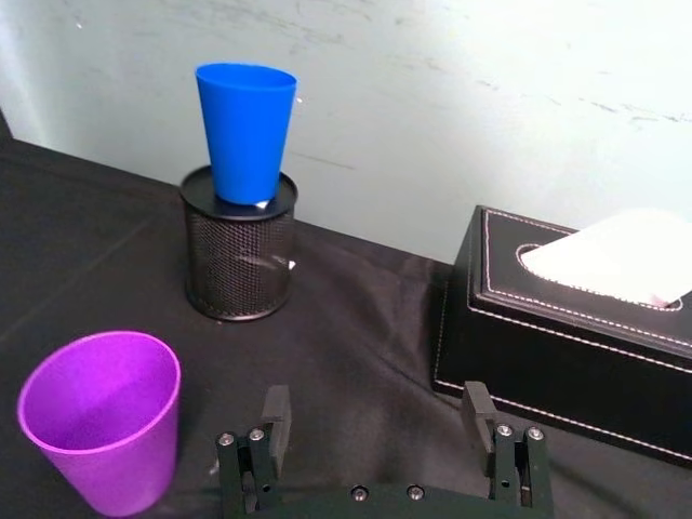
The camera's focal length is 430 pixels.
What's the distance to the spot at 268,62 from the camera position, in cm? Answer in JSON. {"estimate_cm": 65.6}
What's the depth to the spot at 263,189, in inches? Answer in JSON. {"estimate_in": 11.6}
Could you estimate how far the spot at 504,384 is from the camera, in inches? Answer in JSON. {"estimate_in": 11.5}
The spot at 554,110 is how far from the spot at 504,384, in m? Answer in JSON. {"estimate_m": 0.441}
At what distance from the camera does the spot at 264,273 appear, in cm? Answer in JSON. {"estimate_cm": 32.0}
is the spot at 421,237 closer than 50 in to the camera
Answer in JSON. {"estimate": true}
